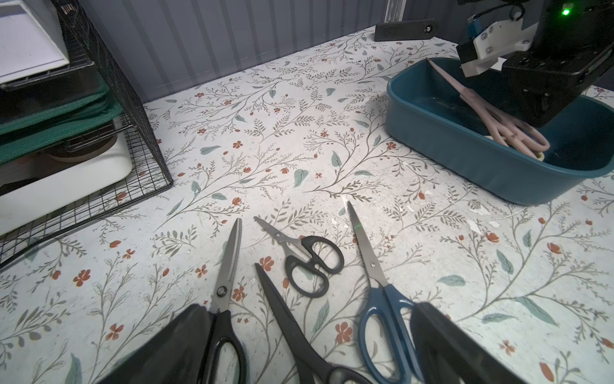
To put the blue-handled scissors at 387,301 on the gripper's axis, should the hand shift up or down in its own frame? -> To aim directly at the blue-handled scissors at 387,301, the end effector must shift, in its own frame, down.
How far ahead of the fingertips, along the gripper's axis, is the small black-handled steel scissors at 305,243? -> 12.3 cm along the approach axis.
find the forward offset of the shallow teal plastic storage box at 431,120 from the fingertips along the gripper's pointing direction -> Still 20.1 cm.
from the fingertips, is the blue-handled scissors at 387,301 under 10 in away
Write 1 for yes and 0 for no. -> 1
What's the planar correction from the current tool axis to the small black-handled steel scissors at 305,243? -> To center the small black-handled steel scissors at 305,243 on the tool axis, the gripper moves 0.1 cm left and 6.5 cm down.
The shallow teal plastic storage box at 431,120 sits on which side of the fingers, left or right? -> It's right for the shallow teal plastic storage box at 431,120.
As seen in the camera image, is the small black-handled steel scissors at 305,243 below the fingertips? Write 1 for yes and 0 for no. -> 0.
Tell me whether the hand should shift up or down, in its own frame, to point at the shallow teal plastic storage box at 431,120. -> In the gripper's frame, the vertical direction toward the shallow teal plastic storage box at 431,120 is up.
